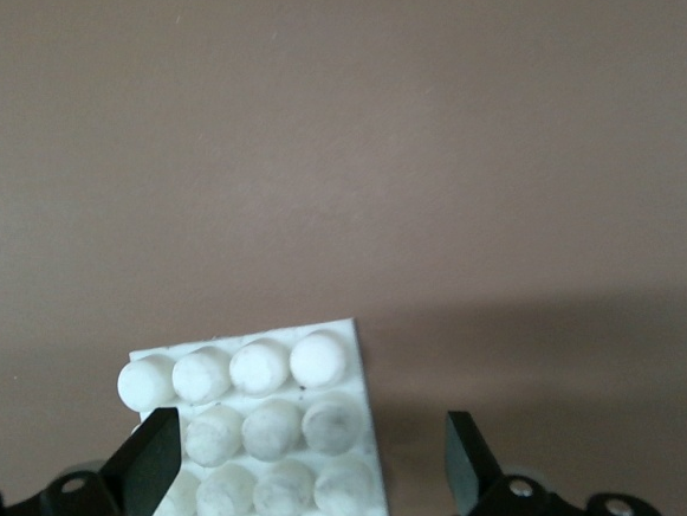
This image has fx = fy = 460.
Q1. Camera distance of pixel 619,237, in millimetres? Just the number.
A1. 206

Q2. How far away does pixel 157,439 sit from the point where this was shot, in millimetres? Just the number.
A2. 133

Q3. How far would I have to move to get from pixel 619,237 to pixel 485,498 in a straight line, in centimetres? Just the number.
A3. 15.4

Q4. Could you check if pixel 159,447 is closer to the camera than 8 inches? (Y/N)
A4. Y

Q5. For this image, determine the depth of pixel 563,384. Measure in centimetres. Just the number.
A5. 21.1

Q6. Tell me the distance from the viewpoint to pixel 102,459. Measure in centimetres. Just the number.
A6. 25.7

